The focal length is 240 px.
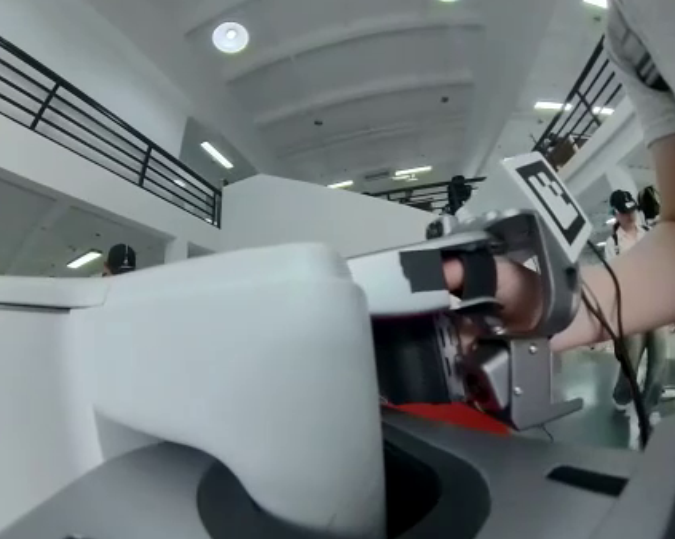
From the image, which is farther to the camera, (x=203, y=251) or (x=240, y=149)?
(x=240, y=149)

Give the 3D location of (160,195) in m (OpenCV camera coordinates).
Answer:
(-2.477, -1.091, 2.906)

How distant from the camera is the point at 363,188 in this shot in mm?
8094

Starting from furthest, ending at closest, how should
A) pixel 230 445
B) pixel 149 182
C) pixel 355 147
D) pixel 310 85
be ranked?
pixel 355 147, pixel 310 85, pixel 149 182, pixel 230 445

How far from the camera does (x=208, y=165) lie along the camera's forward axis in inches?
211.35

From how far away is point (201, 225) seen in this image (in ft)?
10.859

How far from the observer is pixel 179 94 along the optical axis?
10.694 ft

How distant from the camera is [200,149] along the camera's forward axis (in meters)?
4.796

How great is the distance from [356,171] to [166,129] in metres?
5.461

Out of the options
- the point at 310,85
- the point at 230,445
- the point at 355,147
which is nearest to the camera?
the point at 230,445

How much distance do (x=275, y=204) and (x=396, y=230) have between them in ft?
6.134

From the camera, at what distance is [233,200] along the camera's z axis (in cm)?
384.1

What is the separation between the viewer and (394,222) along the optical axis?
3233 mm

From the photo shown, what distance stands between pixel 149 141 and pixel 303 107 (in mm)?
3631

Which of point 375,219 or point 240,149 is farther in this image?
point 240,149

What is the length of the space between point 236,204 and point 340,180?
475.8 cm

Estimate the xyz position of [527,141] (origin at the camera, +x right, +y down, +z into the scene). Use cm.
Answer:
(516.6, -363.7, 527.3)

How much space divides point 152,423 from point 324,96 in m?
6.195

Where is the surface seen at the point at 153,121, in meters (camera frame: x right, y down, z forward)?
(-2.666, -2.234, 2.772)

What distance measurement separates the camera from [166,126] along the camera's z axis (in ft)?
9.966

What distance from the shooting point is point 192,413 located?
0.373ft

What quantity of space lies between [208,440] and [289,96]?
243.18 inches
